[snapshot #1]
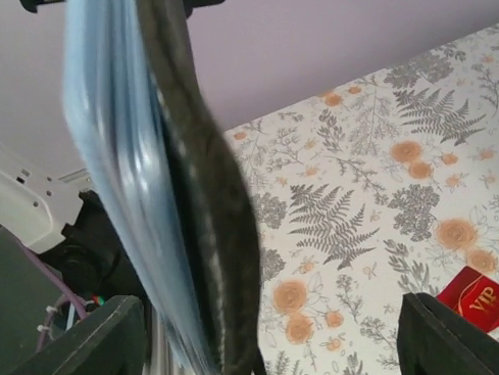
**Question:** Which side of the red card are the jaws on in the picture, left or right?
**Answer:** Left.

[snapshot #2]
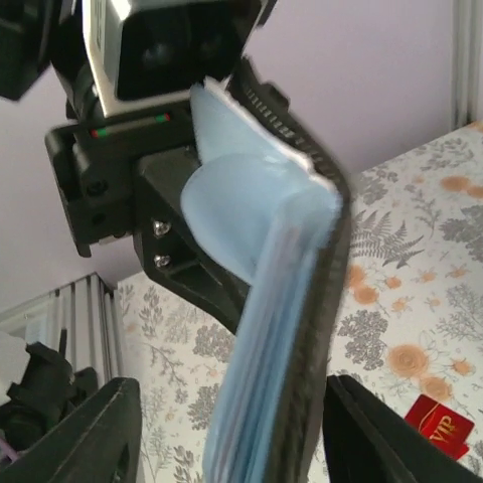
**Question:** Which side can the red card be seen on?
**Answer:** Right.

